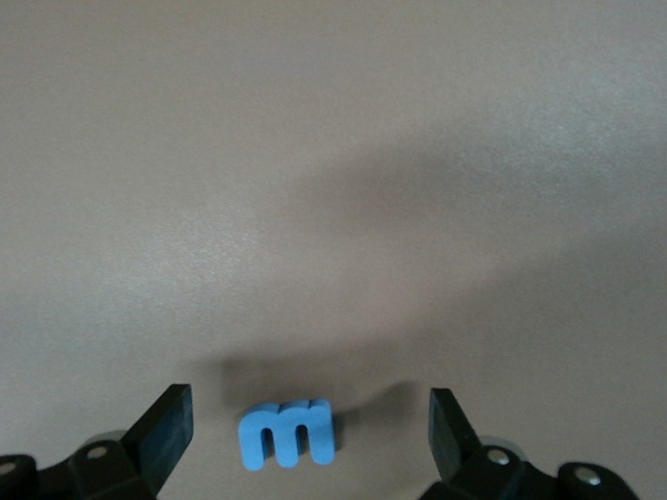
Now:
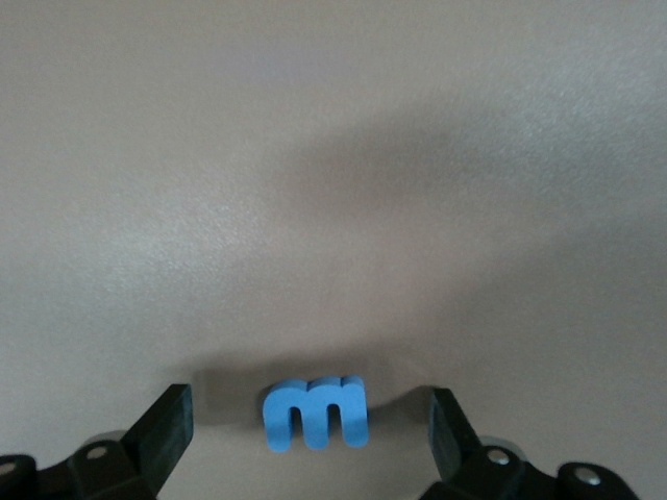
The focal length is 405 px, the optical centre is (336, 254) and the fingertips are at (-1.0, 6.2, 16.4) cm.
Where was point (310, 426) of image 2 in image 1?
[281, 446]
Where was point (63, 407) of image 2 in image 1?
[62, 415]
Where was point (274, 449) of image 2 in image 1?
[250, 468]
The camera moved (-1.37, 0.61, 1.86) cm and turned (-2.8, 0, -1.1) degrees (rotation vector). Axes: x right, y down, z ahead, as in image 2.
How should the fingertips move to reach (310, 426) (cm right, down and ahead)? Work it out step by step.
In image 1: (281, 446)
Lens distortion: small
Corrected for the turn = (281, 446) rotated by (2.8, 0, 1.1) degrees = (279, 421)
Parallax in x = 279 − 310 = -31 px
Pixels from centre = 279 − 336 = -57 px
Depth = (focal length × move right − pixels from centre × move ahead) / parallax = (405 × (-1.37) − (-57) × 1.86) / (-31) = (-554.85 − (-106.02)) / (-31) = -448.83 / (-31) = 14.5 cm
Right of the camera = (x − centre x) × depth / focal length = (310 − 336) × 14.5 / 405 = -0.9 cm
Down from the camera = (y − centre y) × depth / focal length = (426 − 254) × 14.5 / 405 = 6.2 cm
From the fingertips = (right, down, depth) − fingertips = (-0.9, 6.2, 14.5) − (-1.0, 6.2, 16.4) = (0.1, 0.0, -1.9) cm
Would closing now pinch that exact spot? yes
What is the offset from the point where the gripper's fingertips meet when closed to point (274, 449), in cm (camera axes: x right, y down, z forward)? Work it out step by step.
In image 1: (250, 468)
Lens distortion: small
Corrected for the turn = (250, 468) rotated by (2.8, 0, 1.1) degrees = (248, 442)
Parallax in x = 248 − 274 = -26 px
Pixels from centre = 248 − 336 = -88 px
Depth = (focal length × move right − pixels from centre × move ahead) / parallax = (405 × (-1.37) − (-88) × 1.86) / (-26) = (-554.85 − (-163.68)) / (-26) = -391.17 / (-26) = 15.0 cm
Right of the camera = (x − centre x) × depth / focal length = (274 − 336) × 15.0 / 405 = -2.3 cm
Down from the camera = (y − centre y) × depth / focal length = (449 − 254) × 15.0 / 405 = 7.2 cm
From the fingertips = (right, down, depth) − fingertips = (-2.3, 7.2, 15.0) − (-1.0, 6.2, 16.4) = (-1.3, 1.0, -1.4) cm
Would closing now pinch that exact spot? yes
